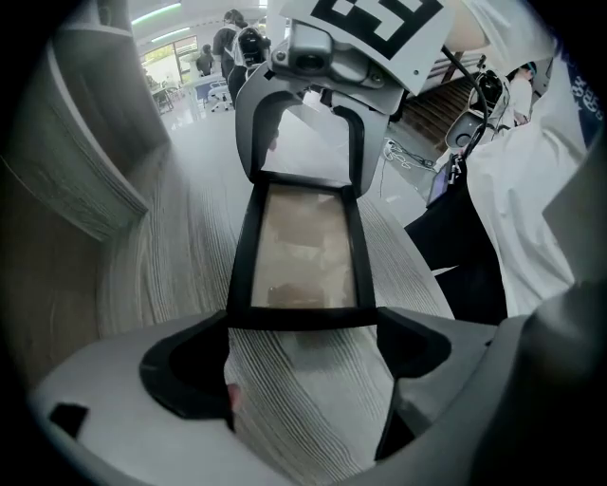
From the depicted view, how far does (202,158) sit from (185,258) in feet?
0.607

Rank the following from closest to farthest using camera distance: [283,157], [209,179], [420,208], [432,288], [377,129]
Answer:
[377,129], [432,288], [209,179], [283,157], [420,208]

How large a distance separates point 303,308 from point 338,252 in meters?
0.055

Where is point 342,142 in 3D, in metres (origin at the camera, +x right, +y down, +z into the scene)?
(0.395, -1.032, 1.295)

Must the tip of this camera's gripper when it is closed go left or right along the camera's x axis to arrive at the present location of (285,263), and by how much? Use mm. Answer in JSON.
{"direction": "left", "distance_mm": 24}

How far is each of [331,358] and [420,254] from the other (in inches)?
6.65

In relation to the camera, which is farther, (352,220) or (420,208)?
(420,208)

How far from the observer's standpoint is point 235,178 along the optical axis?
18.0cm

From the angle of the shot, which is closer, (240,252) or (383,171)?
(240,252)

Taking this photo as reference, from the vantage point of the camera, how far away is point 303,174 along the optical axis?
19.5 cm

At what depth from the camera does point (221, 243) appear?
0.140 m

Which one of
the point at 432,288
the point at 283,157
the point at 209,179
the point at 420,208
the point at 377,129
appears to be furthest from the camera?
the point at 420,208

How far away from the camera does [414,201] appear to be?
994 mm

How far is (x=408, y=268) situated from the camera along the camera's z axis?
0.153 meters

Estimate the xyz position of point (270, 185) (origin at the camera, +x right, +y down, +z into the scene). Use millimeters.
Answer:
(-35, -58, 139)

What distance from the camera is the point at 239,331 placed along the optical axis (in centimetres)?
10.8

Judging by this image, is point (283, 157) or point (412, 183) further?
point (412, 183)

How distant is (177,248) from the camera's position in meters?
0.131

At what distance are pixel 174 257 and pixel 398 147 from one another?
1.923 meters

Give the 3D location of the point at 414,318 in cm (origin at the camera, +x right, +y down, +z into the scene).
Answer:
(6.2, 4.3, 6.3)

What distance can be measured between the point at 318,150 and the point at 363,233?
0.599 ft

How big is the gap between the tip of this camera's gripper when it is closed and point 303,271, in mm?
31

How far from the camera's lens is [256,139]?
0.113 m

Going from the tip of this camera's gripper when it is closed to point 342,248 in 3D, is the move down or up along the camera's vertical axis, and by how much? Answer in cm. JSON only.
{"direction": "up", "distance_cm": 4.8}

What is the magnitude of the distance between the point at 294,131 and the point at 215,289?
1.004 ft

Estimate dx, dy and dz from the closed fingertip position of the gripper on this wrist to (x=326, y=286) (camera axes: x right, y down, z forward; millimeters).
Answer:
(10, -17, 3)

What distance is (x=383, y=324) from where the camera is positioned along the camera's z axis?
0.272ft
